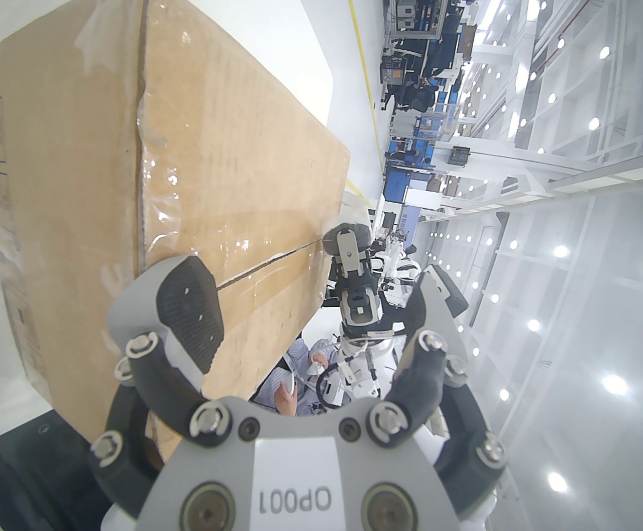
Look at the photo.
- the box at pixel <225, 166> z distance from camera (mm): 112
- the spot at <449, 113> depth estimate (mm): 6221
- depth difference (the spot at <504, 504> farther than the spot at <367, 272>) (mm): 4498
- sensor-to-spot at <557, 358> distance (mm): 4386
